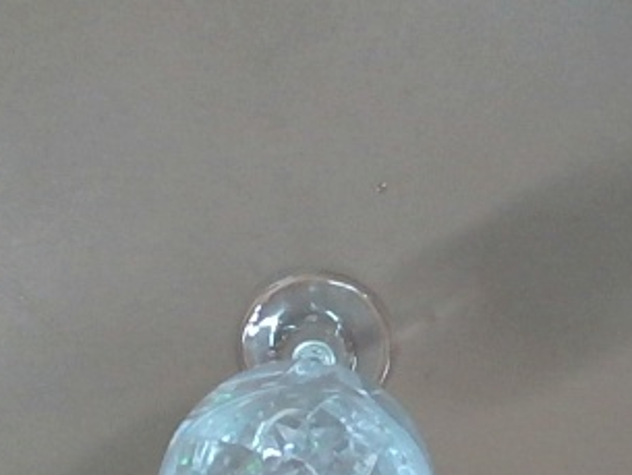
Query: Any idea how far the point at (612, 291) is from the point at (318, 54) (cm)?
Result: About 16.5 centimeters.
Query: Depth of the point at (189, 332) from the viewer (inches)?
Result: About 14.4 inches.
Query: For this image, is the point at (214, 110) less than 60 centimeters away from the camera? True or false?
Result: True.
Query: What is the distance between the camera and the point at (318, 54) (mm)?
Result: About 340 millimeters.
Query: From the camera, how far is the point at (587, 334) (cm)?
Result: About 35.6 centimeters.
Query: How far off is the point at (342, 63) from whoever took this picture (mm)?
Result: About 340 millimeters.
